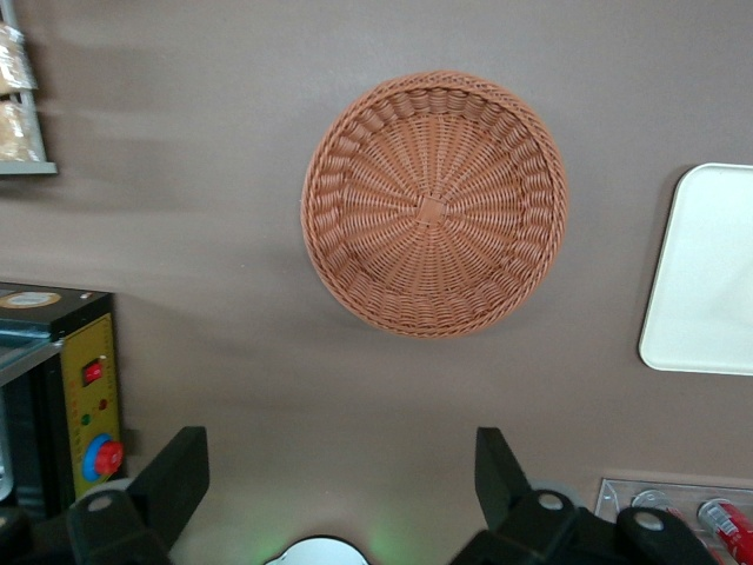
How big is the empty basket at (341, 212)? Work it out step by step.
Physical size ≈ 29.3 cm
Edges: (301, 204), (567, 204)
Size in pixels = 567 − 301 = 266 px
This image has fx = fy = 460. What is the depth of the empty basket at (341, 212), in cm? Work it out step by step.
Distance from the camera = focal length × physical size / size in pixels = 460 × 29.3 / 266 = 50.7 cm
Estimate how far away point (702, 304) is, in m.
0.583
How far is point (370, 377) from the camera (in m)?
0.621
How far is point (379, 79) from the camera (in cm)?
51.9
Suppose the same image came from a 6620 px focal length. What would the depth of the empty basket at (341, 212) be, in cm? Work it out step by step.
Distance from the camera = focal length × physical size / size in pixels = 6620 × 29.3 / 266 = 729.2 cm
